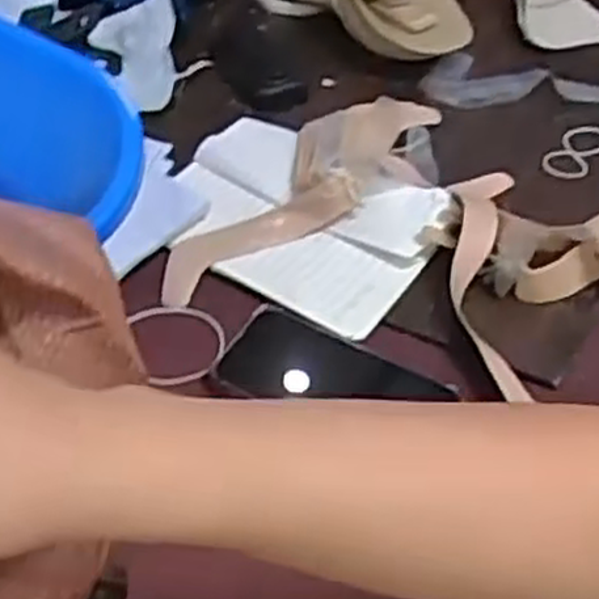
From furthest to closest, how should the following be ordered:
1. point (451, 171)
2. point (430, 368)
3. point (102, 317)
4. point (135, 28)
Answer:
point (135, 28), point (451, 171), point (430, 368), point (102, 317)

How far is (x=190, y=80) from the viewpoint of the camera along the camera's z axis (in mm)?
867

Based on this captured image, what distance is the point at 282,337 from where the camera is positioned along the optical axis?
647 mm

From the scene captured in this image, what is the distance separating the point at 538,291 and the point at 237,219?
22.1 centimetres

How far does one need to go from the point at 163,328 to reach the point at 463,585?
0.37 m

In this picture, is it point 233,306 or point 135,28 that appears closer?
point 233,306

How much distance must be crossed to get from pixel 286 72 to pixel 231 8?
133 millimetres

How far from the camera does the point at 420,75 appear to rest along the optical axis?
875mm

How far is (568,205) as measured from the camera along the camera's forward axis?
30.68 inches

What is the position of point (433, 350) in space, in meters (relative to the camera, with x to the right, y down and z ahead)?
(0.087, 0.033, 0.651)

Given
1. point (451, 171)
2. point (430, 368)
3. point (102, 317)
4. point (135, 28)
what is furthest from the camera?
point (135, 28)

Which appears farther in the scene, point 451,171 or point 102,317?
point 451,171

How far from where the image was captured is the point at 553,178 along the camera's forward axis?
78.2 cm

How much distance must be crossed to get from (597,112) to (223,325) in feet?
1.28

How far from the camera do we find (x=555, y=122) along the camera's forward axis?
2.748 ft

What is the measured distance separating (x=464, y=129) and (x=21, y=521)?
2.049ft

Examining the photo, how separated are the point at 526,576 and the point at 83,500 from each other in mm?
147

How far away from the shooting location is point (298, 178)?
72.9 cm

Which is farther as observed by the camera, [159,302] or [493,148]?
[493,148]

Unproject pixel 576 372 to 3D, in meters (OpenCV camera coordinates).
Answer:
(0.179, 0.047, 0.648)

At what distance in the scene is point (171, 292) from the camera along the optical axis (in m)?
0.68

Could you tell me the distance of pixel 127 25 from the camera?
911 mm

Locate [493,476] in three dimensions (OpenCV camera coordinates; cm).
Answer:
(6.3, 5.7, 32.3)
